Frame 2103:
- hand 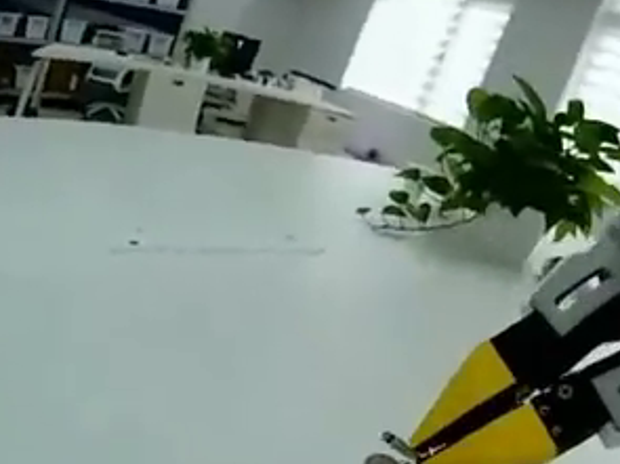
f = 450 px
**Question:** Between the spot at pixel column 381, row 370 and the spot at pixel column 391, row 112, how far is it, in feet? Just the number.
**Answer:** 11.5

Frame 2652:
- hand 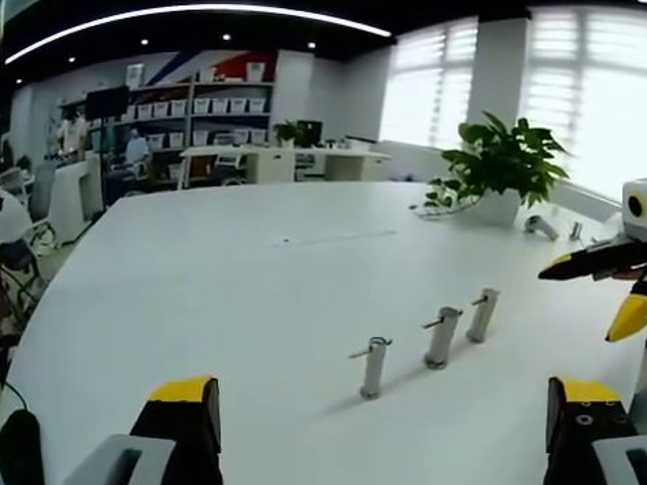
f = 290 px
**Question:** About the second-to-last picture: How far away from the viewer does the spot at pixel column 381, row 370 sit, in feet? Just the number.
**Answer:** 1.2

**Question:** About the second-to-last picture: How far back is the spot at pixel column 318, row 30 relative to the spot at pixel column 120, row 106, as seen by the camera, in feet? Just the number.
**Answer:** 2.6

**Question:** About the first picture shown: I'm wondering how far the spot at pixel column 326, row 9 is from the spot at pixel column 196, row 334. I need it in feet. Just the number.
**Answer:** 16.9

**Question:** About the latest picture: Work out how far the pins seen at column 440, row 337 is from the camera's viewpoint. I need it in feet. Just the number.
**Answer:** 0.8

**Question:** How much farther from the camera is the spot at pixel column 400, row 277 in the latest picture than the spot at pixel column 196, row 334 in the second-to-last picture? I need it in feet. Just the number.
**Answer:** 0.3

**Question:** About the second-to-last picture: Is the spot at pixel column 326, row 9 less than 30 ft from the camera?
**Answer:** yes

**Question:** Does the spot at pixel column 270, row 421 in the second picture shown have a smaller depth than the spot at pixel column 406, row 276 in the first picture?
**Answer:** yes

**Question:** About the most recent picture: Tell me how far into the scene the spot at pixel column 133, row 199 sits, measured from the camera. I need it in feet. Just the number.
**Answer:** 2.8

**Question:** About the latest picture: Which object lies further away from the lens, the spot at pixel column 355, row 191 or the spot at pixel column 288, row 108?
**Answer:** spot at pixel column 288, row 108

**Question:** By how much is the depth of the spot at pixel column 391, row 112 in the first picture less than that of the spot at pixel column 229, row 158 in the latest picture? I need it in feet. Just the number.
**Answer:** 2.4

